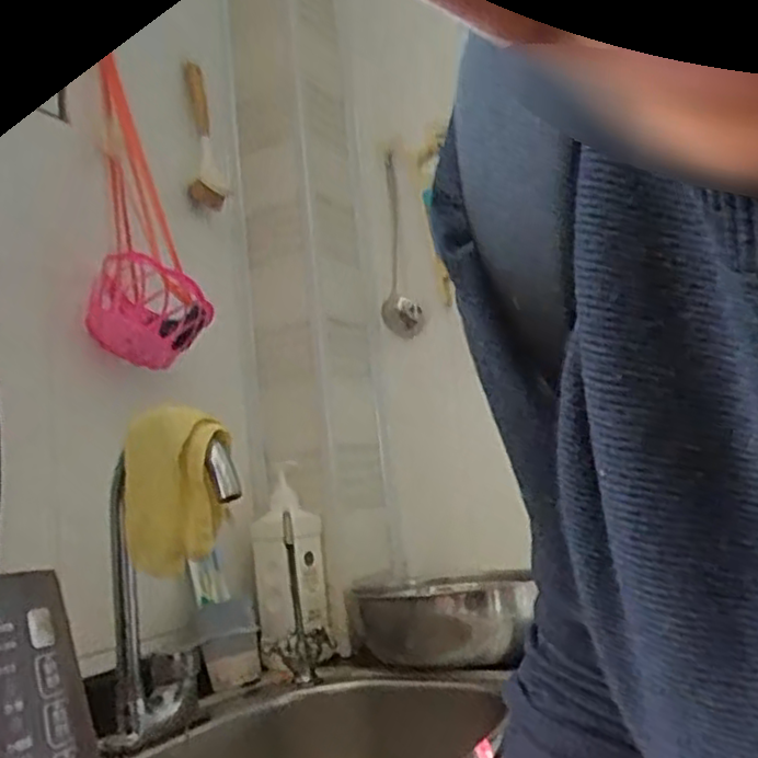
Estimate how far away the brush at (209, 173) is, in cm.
137.0
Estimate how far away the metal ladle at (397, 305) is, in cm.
136.9
